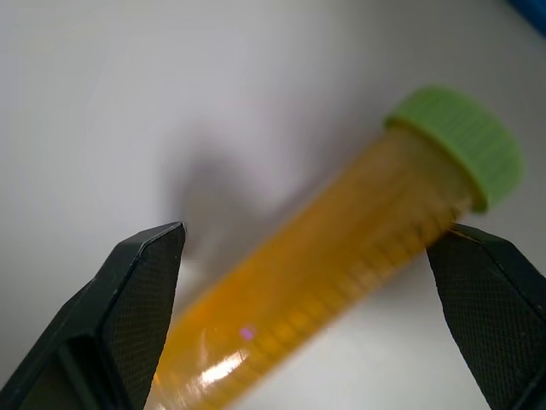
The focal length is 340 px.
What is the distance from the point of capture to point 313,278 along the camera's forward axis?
0.080 meters

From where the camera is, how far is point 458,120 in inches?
3.01

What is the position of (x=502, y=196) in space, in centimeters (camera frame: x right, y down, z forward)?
(5.7, -0.2, 8.1)

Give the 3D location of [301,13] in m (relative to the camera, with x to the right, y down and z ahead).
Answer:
(0.010, -0.055, 0.097)

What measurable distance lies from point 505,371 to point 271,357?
5.1 cm

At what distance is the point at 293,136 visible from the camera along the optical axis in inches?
3.96

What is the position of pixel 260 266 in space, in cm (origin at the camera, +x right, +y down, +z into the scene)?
(-0.2, 1.6, 8.6)

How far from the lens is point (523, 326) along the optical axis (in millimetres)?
60

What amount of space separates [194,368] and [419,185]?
75 mm

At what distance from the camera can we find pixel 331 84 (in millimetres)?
98

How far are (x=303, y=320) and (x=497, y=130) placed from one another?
0.065 metres

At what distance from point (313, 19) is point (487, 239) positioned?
0.074 metres

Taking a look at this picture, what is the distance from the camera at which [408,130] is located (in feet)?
0.259

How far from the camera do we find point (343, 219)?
79 millimetres

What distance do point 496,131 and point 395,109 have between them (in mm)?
24

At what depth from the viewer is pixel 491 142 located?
0.252 ft

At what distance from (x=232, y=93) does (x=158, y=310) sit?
0.063 m

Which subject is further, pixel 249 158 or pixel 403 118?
pixel 249 158

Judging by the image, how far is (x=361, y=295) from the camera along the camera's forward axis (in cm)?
8.4

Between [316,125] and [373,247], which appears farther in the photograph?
[316,125]

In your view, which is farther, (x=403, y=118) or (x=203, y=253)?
(x=203, y=253)
